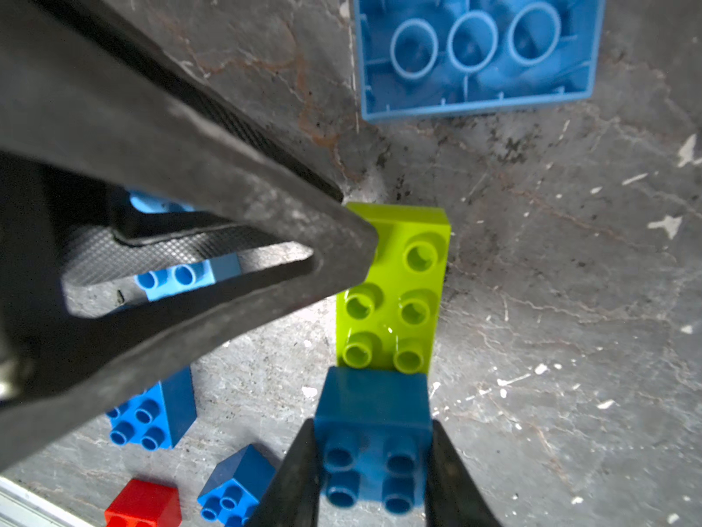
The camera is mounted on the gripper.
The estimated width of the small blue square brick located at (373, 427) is 31 millimeters.
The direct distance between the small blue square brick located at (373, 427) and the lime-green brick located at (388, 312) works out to 29 millimeters.
